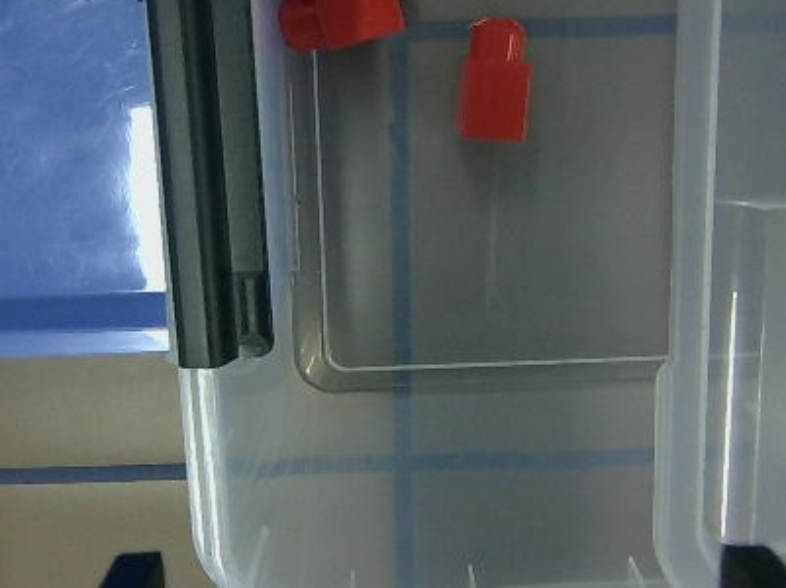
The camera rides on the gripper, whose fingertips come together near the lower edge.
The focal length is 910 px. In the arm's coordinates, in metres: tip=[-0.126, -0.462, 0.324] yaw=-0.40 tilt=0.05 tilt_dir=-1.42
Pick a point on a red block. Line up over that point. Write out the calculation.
Red block: at (498, 71)
Going straight down, the gripper lands at: (375, 253)
Error right in the image ~ 0.058 m
Error up in the image ~ 0.093 m
Image right, in the arm's axes = (cos(yaw), sin(yaw)) = (cos(-0.40), sin(-0.40)) = (0.921, -0.389)
Image up, in the arm's axes = (-sin(yaw), cos(yaw)) = (0.389, 0.921)
Move = error right * image right + error up * image up = 0.058 * (0.921, -0.389) + 0.093 * (0.389, 0.921) = (0.090, 0.063) m
Target = tip + move = (-0.126, -0.462) + (0.090, 0.063) = (-0.036, -0.399) m
Length of the move = sqrt(0.090**2 + 0.063**2) = 0.110 m
Lined up before moving (within 0.02 m)? 0.110 >= 0.02, so no
